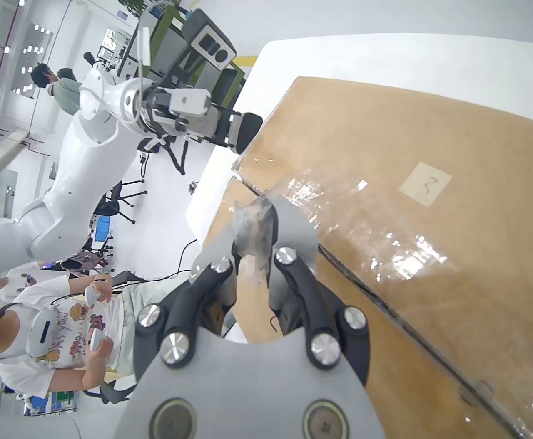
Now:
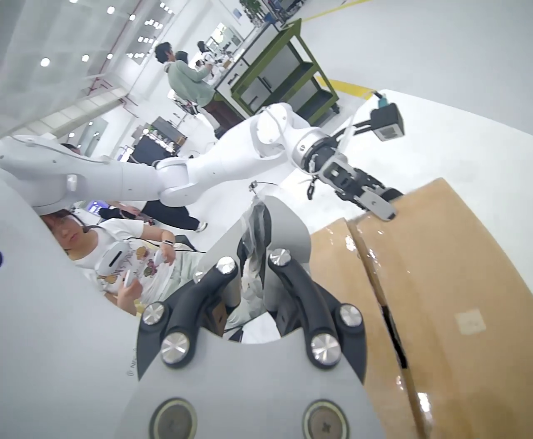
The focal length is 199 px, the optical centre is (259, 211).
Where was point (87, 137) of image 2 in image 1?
[2, 196]
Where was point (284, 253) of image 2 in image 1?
moved
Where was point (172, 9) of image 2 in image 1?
[49, 29]
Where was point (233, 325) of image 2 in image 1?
hidden
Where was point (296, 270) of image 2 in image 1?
on the gripper
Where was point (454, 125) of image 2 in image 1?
[351, 52]
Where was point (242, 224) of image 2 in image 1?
moved
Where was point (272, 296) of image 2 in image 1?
on the gripper
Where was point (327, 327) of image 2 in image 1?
on the gripper
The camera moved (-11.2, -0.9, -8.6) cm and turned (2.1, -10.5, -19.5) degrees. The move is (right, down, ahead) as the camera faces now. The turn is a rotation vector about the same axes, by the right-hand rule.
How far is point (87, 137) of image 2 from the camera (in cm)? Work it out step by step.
Match in image 1: (2, 196)
Lens distortion: too large to triangulate
Estimated depth ≈ 503.8 cm
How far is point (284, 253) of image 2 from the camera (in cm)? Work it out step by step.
Match in image 1: it moved, so can't triangulate
Estimated depth ≈ 8.5 cm
